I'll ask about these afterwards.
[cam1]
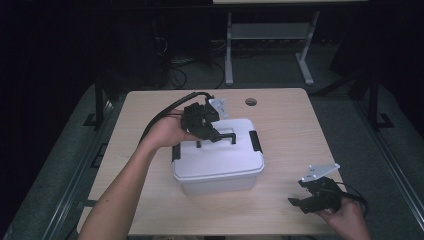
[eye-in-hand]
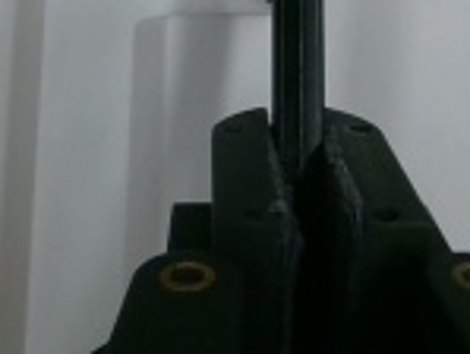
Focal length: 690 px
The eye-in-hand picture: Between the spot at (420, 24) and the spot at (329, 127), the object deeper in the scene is the spot at (420, 24).
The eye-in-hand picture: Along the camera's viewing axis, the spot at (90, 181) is 18.4 centimetres out.
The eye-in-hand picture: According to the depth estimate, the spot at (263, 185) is 8.7 centimetres from the camera.
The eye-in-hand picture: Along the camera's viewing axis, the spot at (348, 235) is 8.2 centimetres out.
